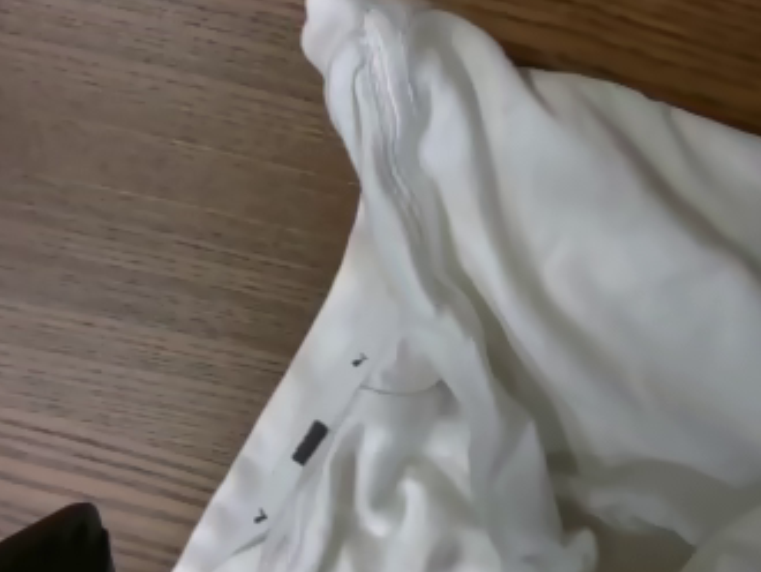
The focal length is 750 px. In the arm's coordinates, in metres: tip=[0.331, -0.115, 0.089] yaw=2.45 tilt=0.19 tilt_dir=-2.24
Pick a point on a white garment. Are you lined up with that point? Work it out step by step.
White garment: pixel (672, 337)
Where the gripper would land: (469, 327)
Offset right in the image ≈ 0.049 m
Offset up in the image ≈ -0.004 m
Image right, in the arm's axes = (cos(yaw), sin(yaw)) = (cos(2.45), sin(2.45)) = (-0.770, 0.638)
Image up, in the arm's axes = (-sin(yaw), cos(yaw)) = (-0.638, -0.770)
Move = offset right * image right + offset up * image up = 0.049 * (-0.770, 0.638) + (-0.004) * (-0.638, -0.770) = (-0.035, 0.034) m
New position = tip + move = (0.331, -0.115) + (-0.035, 0.034) = (0.296, -0.081) m
Distance to move = sqrt((-0.035)^2 + 0.034^2) = 0.049 m
Lined up (within 0.02 m)? 0.049 >= 0.02, so no
